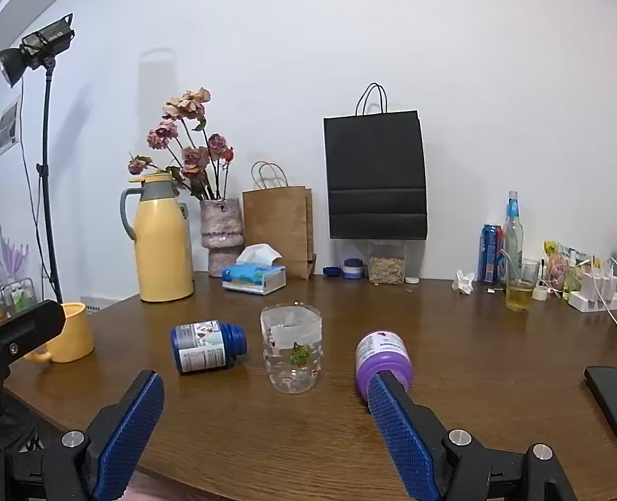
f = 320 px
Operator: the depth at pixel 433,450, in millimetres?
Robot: 72 millimetres
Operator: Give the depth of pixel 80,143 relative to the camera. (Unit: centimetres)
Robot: 115.2 centimetres
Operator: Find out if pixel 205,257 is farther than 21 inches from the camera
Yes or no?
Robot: yes
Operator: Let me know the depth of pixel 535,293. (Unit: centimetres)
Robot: 65.7 centimetres
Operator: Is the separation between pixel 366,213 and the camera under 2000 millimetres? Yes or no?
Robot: yes
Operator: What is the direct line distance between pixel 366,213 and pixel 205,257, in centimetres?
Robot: 56.9 centimetres
